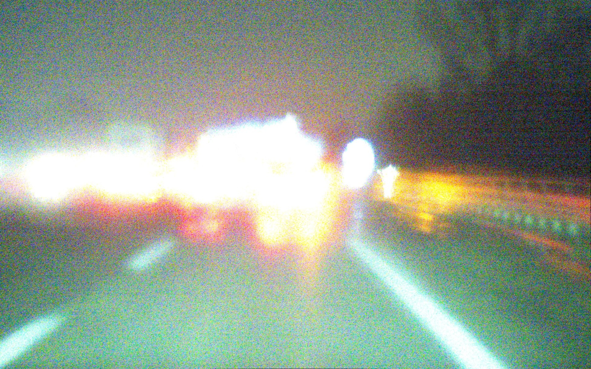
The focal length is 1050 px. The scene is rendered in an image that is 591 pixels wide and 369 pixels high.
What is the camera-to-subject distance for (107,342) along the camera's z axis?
9.39 metres

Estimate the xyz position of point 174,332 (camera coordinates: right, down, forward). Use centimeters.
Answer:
(-111, 141, 986)

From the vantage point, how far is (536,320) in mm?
10905

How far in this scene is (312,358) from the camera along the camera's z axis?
860cm

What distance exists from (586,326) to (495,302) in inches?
74.6

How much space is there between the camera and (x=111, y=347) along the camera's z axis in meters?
8.89

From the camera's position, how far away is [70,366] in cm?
824

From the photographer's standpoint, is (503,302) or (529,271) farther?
(529,271)

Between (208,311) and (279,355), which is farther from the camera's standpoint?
(208,311)

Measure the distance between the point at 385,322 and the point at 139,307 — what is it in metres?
2.77

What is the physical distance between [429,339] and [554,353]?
1164 millimetres

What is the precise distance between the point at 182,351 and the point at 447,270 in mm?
8287

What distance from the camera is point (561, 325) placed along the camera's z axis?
10763 mm

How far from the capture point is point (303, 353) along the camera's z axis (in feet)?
29.1

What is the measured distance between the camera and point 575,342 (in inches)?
378

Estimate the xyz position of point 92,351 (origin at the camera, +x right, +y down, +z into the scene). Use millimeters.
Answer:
(-1681, 1422, 8823)

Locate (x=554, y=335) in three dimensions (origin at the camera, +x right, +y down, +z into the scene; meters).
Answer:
(2.39, 1.41, 9.66)

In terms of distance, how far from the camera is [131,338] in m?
9.46

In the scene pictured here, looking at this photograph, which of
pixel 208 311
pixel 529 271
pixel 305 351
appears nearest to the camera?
pixel 305 351

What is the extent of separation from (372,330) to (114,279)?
517cm

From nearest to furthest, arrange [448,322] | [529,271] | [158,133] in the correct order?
[448,322], [529,271], [158,133]

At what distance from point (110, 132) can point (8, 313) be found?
45118mm

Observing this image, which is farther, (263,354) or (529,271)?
(529,271)
